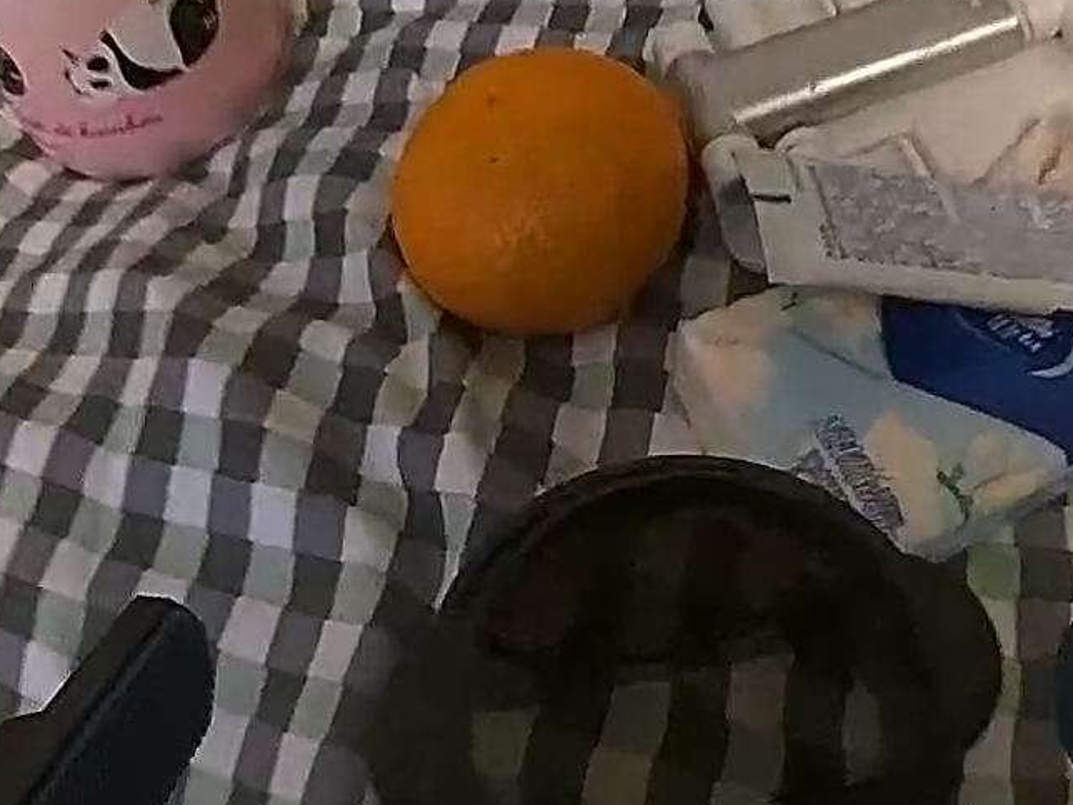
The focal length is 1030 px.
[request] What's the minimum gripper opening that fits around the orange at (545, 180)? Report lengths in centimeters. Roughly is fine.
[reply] approx. 5 centimeters
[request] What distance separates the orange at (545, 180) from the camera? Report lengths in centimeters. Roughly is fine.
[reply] approx. 17 centimeters
